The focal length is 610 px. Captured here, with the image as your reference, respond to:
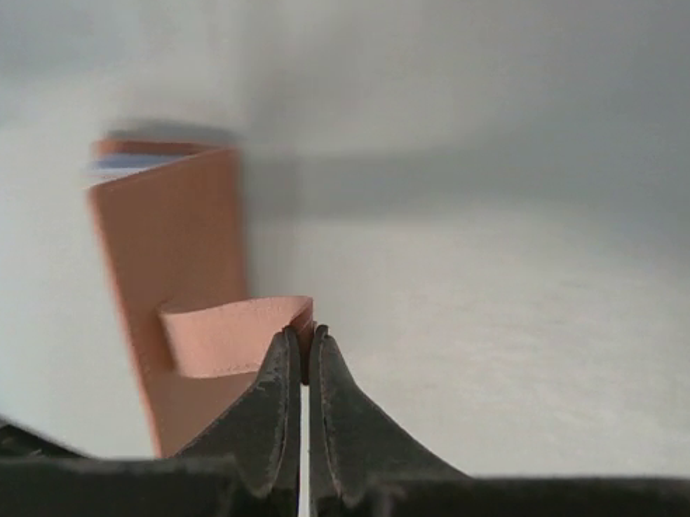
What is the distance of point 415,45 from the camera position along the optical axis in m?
0.190

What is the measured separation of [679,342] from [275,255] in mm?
140

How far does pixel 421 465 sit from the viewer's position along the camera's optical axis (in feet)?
0.243

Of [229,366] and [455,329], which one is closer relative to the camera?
[229,366]

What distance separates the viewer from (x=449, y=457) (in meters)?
0.221

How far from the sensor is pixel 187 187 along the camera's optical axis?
209 mm

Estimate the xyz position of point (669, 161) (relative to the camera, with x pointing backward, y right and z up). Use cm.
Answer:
(-16.3, 8.5, 2.5)

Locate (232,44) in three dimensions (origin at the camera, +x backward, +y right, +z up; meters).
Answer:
(-0.225, -0.042, 0.080)

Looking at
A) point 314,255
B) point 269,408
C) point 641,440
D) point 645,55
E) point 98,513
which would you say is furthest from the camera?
point 314,255

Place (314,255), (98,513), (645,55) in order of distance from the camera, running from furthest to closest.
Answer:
(314,255) > (645,55) > (98,513)

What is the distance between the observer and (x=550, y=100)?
17.5 centimetres

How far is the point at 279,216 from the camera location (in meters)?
0.233

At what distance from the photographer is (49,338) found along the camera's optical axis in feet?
1.123

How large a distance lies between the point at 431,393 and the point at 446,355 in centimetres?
1.7

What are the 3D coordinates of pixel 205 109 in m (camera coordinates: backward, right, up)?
(-0.239, -0.056, 0.059)

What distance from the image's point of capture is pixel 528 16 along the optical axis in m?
0.172

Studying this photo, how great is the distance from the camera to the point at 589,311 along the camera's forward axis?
0.601ft

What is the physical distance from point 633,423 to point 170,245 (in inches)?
6.14

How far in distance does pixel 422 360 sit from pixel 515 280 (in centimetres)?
4.6

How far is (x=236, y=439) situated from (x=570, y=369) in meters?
0.138

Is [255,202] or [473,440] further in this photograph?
[255,202]

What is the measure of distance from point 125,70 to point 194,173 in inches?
3.11

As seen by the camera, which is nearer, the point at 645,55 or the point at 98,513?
the point at 98,513
